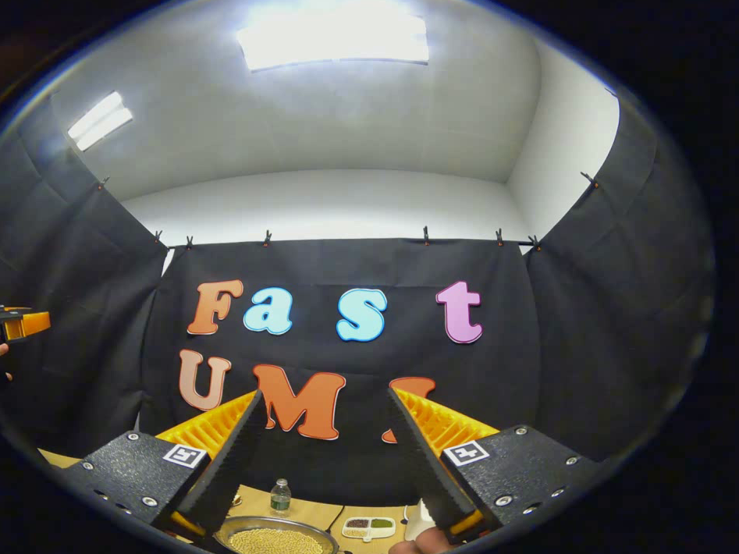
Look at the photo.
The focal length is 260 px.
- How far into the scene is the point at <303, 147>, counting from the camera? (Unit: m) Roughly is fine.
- 2.0 m.
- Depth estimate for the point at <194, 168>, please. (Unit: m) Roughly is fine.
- 2.0 m.
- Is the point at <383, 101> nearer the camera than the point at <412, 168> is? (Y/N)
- Y.
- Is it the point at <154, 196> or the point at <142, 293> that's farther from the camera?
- The point at <154, 196>.
